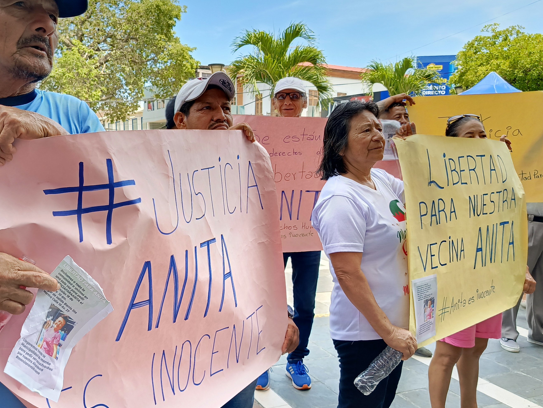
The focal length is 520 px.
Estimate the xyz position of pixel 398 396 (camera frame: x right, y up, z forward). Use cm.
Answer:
(94, -143, 393)

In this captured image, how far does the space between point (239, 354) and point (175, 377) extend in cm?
33

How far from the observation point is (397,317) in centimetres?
233

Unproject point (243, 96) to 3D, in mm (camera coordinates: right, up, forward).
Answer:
(-1970, 7486, 36485)

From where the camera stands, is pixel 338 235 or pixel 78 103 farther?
pixel 338 235

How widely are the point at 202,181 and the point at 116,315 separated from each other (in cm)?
58

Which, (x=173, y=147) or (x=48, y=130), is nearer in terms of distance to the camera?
(x=48, y=130)

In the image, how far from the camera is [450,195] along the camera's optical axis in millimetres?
2630

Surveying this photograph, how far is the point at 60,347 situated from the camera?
3.78 feet

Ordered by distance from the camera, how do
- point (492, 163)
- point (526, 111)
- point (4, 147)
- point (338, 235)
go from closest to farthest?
point (4, 147) < point (338, 235) < point (492, 163) < point (526, 111)

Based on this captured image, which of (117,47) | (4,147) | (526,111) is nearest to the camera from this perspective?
(4,147)

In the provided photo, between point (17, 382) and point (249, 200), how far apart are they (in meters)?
1.09

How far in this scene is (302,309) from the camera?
4075mm

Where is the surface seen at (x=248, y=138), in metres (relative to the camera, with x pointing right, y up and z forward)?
(-0.09, 0.26, 2.09)

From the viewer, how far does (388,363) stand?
232 cm

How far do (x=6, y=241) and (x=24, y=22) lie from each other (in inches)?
23.6

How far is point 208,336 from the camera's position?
5.49ft

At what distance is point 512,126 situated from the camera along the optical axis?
154 inches

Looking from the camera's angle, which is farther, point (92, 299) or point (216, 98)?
point (216, 98)

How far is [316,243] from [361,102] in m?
1.62

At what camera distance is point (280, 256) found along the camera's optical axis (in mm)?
2099

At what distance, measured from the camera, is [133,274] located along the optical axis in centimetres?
139

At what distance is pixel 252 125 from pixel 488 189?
71.9 inches
